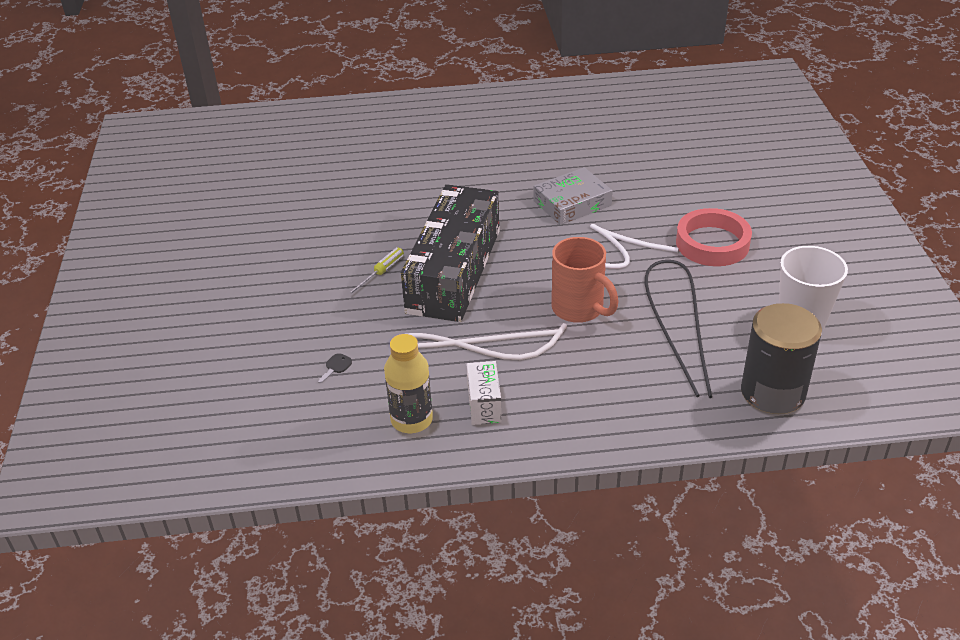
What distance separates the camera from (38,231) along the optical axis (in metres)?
2.956

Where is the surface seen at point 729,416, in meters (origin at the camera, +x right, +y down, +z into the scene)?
(0.284, 0.110, 1.230)

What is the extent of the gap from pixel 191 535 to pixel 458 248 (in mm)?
1101

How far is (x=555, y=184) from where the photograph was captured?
1.539 meters

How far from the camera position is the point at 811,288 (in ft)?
4.091

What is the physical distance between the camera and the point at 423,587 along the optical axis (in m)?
2.054

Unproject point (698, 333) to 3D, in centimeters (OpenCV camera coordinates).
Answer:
(26.9, 1.7, 132.9)

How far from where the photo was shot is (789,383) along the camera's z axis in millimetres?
1192

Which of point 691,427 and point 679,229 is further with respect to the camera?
point 679,229

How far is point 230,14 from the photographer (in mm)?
3923

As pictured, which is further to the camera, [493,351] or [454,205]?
[454,205]

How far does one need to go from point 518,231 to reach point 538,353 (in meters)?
0.255

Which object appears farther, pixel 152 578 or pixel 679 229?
pixel 152 578

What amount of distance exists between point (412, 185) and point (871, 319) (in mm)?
670

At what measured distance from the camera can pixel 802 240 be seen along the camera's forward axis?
4.820 feet

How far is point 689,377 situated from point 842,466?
112.2cm

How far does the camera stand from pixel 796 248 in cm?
129.6
